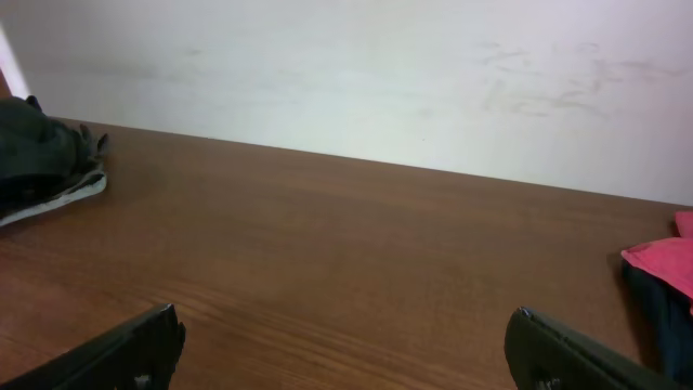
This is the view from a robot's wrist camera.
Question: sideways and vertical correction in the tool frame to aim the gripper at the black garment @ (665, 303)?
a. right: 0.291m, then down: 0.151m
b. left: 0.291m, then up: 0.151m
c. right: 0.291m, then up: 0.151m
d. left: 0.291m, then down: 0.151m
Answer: a.

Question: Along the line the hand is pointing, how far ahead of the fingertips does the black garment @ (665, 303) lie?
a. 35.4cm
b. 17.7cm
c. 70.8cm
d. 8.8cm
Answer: b.

